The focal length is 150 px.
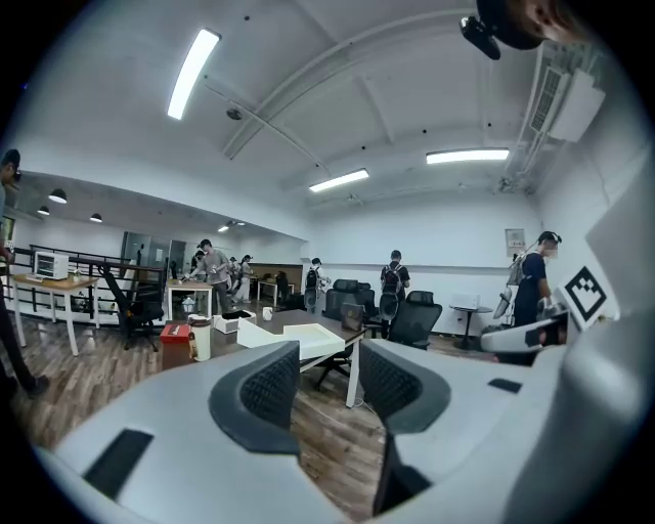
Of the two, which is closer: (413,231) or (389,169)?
(389,169)

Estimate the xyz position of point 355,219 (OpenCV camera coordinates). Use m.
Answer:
(0.675, -1.114, 3.850)

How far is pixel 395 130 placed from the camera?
187.1 cm

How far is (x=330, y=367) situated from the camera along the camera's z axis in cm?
147.0

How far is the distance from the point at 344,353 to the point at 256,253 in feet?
17.54

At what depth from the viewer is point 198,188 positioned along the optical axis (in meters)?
2.16

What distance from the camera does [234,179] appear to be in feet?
8.98

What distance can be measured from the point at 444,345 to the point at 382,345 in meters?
3.31

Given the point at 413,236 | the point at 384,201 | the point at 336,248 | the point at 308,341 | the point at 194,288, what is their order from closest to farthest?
the point at 308,341 < the point at 194,288 < the point at 413,236 < the point at 384,201 < the point at 336,248

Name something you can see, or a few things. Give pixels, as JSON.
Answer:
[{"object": "box", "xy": [300, 337]}]

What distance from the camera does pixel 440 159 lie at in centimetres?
160.2

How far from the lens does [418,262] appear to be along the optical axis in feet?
9.72

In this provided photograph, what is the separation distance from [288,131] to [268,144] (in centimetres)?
52.1

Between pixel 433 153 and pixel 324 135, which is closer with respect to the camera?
pixel 433 153

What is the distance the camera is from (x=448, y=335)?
8.198 ft

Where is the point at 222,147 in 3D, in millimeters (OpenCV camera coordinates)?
(-2190, -2362, 2345)

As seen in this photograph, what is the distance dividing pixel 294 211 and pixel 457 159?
3763 millimetres

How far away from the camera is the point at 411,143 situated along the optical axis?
200.2 centimetres
